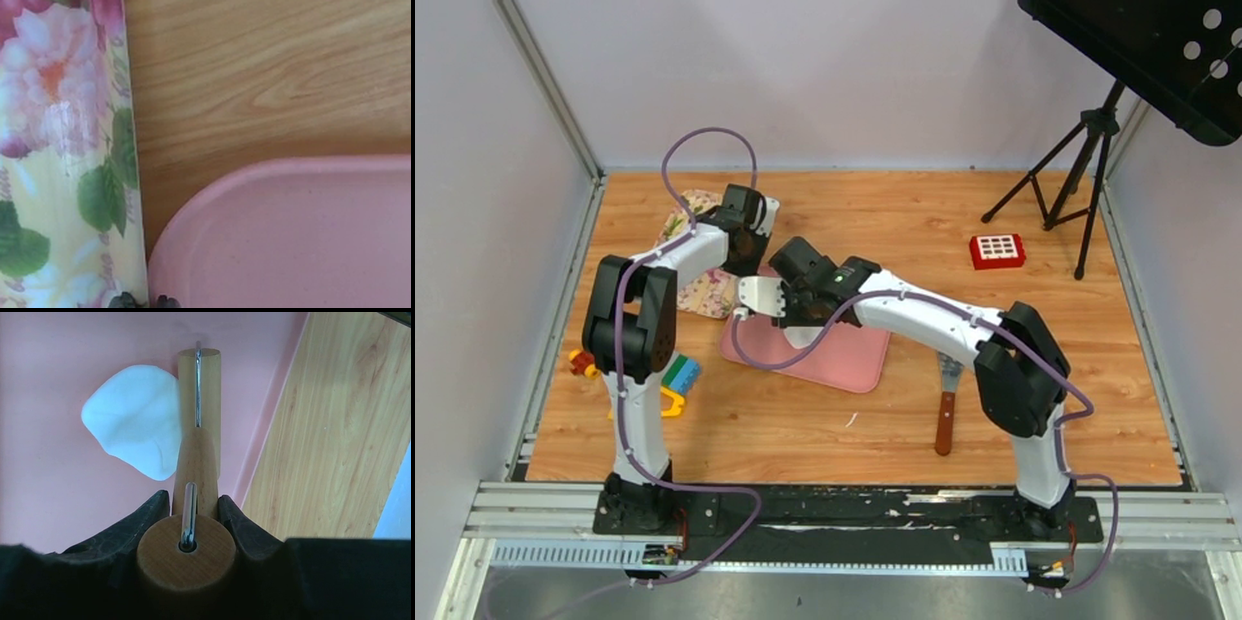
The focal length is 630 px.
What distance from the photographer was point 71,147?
5.64 inches

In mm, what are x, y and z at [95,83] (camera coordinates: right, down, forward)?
(-25, -15, 140)

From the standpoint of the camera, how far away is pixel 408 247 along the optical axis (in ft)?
0.486

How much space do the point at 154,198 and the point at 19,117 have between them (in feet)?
0.120

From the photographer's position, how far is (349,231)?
14.8 centimetres

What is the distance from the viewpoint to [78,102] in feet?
0.462

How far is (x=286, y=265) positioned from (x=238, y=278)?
12 mm

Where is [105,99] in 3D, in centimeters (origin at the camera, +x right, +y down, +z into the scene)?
(-2.3, -1.2, 14.1)

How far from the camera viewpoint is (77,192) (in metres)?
0.145

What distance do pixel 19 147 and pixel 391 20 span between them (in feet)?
0.281

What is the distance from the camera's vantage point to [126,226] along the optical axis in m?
0.146

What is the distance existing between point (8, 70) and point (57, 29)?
1.4cm

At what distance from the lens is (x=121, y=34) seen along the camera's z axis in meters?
0.139

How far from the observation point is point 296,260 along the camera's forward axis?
150 millimetres

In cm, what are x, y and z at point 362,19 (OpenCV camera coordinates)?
(3.3, -2.8, 14.0)

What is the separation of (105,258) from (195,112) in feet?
0.133

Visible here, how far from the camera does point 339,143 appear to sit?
14.6cm
